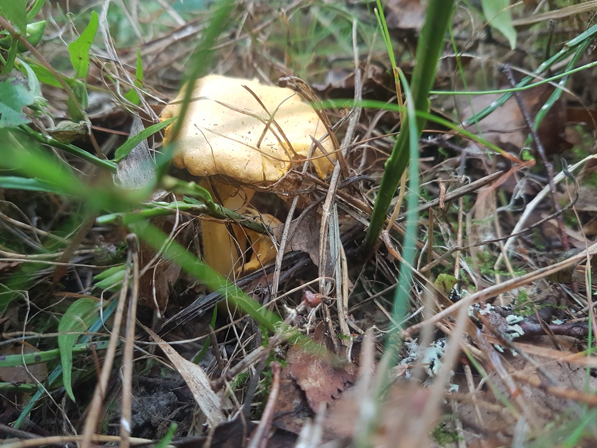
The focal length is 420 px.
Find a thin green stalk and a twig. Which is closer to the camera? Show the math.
Thin green stalk: pixel (59, 367), depth ≈ 10.7 cm
Twig: pixel (539, 150), depth ≈ 13.6 cm
Comparison: 10.7 < 13.6
Closer: thin green stalk
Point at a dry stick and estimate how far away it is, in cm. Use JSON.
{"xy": [333, 225], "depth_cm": 12.6}
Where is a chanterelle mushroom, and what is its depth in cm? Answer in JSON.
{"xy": [241, 145], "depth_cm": 11.8}
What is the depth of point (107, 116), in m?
0.154
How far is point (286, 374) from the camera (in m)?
0.094
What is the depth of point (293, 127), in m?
0.135
